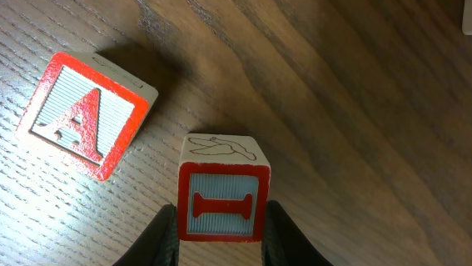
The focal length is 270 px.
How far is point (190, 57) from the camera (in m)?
0.11
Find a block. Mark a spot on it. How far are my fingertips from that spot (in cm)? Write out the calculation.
Where the fingertips would meet: pixel (214, 224), depth ≈ 9.5 cm
Block: pixel (91, 102), depth ≈ 7.8 cm
Forward = object depth - fingertip depth = 7.8 - 9.5 = -1.7 cm
Right of the fingertips ≈ -3.6 cm
Down from the fingertips ≈ -4.2 cm
Distance = √(forward² + right² + down²) = √((-1.7)² + (-3.6)² + (-4.2)²) = 5.8 cm
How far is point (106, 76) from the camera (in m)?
0.08
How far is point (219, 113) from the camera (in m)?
0.11
